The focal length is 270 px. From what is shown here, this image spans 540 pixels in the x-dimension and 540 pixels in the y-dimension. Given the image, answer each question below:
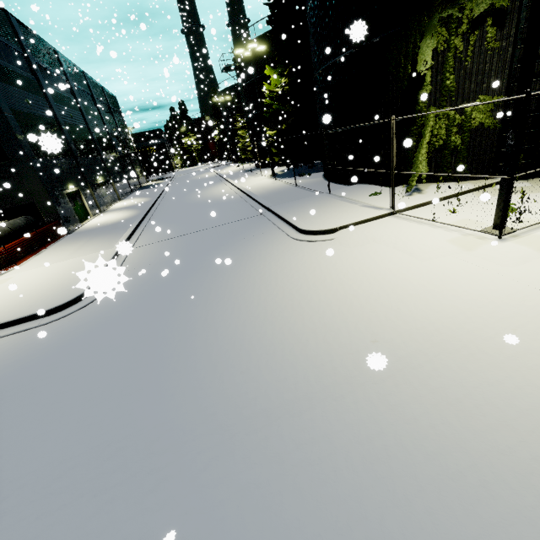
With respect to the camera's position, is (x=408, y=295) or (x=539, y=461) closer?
(x=539, y=461)

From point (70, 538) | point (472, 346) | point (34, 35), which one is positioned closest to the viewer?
point (70, 538)

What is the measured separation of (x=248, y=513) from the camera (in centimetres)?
282

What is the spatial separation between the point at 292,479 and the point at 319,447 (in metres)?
0.47

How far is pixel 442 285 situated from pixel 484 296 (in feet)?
2.39

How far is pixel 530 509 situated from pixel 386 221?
799 centimetres

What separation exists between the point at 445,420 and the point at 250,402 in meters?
2.54

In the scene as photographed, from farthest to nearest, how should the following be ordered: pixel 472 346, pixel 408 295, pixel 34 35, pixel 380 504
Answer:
pixel 34 35 > pixel 408 295 > pixel 472 346 > pixel 380 504

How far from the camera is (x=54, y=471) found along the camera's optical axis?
144 inches

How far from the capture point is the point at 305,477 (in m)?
3.01

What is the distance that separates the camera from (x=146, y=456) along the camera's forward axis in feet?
11.7

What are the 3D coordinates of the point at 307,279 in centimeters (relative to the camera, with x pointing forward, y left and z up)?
(696, -97, -25)

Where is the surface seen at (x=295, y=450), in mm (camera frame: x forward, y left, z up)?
(3291, -314, -2196)

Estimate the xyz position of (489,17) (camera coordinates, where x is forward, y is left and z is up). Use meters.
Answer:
(8.84, -7.19, 8.27)

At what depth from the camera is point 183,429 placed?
12.5ft

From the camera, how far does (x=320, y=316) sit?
5488 mm

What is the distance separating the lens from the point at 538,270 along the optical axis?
5.47 m

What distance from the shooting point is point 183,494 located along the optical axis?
3.09m

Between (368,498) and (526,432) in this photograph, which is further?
(526,432)

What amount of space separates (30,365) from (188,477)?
16.7 feet

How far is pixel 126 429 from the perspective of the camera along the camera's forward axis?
4.01 meters

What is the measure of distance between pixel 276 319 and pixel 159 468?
312 cm

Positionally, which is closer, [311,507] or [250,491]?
[311,507]
